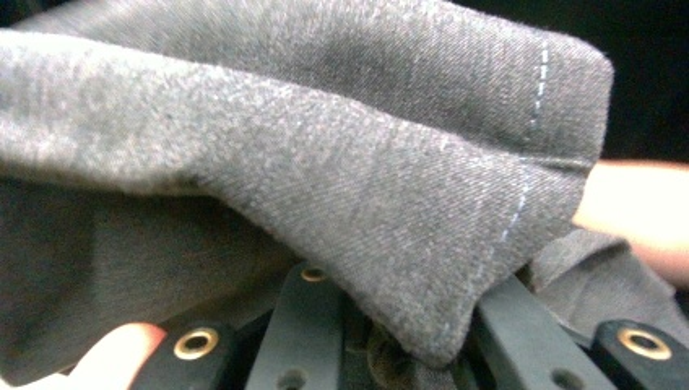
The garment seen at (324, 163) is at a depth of 5.9 cm.
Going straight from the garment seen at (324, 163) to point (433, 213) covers 2.1 cm.
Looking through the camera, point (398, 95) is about 6.8 cm away.
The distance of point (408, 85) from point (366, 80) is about 0.8 cm.
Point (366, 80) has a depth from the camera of 6.7 cm.
